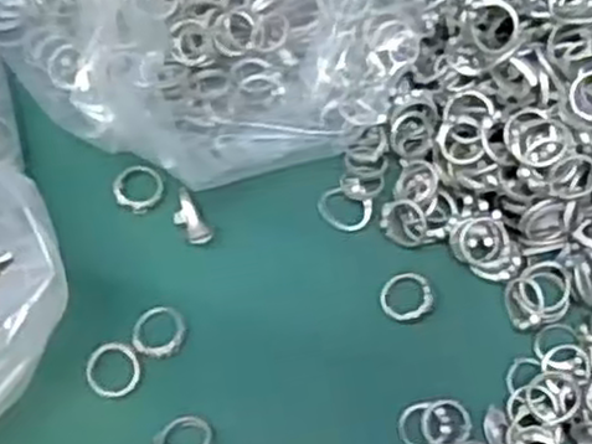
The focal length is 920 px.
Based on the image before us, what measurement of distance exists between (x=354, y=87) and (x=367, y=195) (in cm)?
4.6

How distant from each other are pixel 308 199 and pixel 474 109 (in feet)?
0.27

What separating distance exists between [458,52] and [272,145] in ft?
0.29

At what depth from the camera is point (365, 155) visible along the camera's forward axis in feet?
1.34

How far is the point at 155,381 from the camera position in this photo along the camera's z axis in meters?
0.39

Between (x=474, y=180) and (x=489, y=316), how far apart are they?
5.8 cm

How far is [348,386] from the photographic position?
37.9 centimetres

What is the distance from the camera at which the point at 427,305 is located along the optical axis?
1.261ft

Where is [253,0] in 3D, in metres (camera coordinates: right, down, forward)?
(-0.017, -0.096, 0.418)

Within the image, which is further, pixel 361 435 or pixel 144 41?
pixel 144 41

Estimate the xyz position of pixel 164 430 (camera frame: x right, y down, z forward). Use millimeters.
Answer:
(-52, 84, 376)

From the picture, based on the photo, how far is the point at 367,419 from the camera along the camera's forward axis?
1.222 ft

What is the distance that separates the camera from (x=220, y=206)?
0.41 metres

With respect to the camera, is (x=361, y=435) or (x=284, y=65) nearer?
(x=361, y=435)

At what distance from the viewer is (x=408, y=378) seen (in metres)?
0.38

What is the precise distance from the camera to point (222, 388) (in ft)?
1.26

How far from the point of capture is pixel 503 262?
38.3 centimetres

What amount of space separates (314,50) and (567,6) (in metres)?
0.11

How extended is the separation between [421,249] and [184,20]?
142 millimetres

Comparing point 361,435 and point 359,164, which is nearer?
point 361,435

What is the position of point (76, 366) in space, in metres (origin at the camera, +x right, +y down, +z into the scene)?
(-0.088, 0.059, 0.386)
